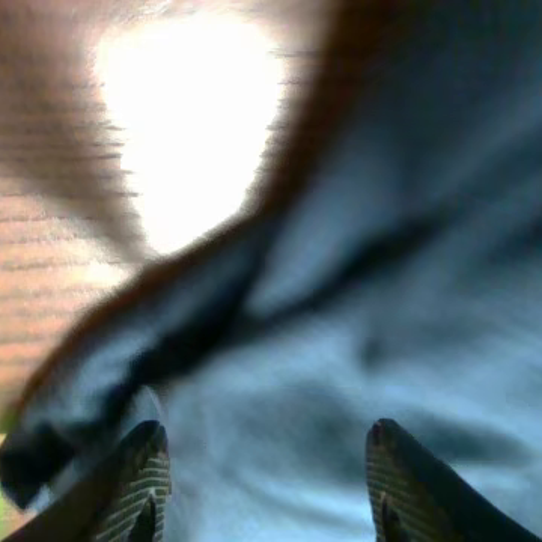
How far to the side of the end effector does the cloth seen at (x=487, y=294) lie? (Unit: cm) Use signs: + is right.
5.6
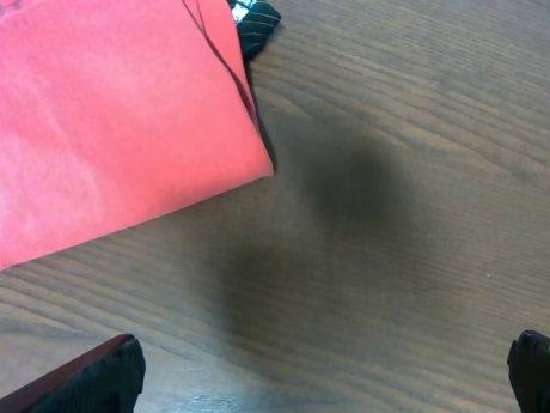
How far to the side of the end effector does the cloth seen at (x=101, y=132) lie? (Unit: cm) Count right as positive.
-12.5
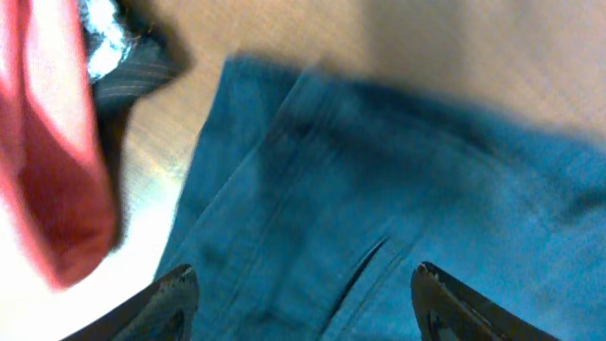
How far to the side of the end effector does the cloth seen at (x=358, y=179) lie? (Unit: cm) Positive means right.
3.5
